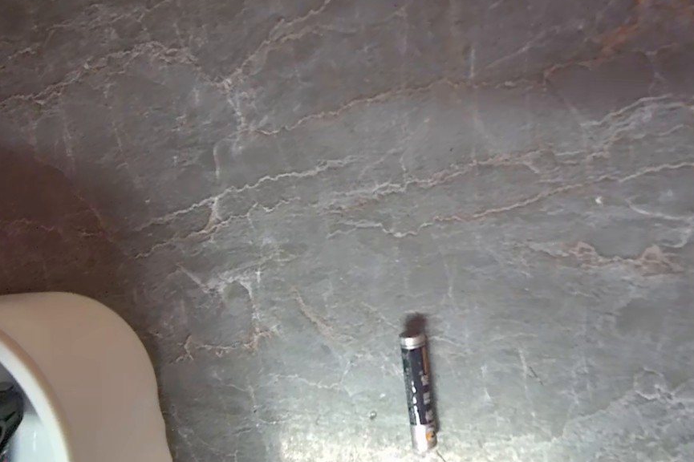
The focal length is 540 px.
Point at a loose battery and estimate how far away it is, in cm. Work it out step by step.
Location: (416, 394)
Edges: (412, 334), (426, 452)
Size in pixels = sqrt((426 - 412)^2 + (452 - 334)^2) = 119 px
Real size ≈ 4.4 cm
Depth = focal length * real size / size in pixels = 540 * 4.4 / 119 = 20.0 cm
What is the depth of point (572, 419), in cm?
20.3
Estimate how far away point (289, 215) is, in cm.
21.4
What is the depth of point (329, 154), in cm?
20.7
